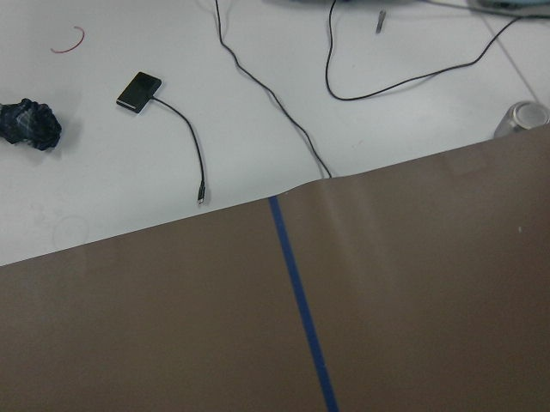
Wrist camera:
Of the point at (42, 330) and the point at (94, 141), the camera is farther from the point at (94, 141).
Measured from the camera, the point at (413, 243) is 42.0 centimetres away.
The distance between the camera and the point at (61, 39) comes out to 77.4 centimetres.
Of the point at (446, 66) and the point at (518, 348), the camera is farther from the point at (446, 66).
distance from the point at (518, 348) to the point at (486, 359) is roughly 3.1 centimetres
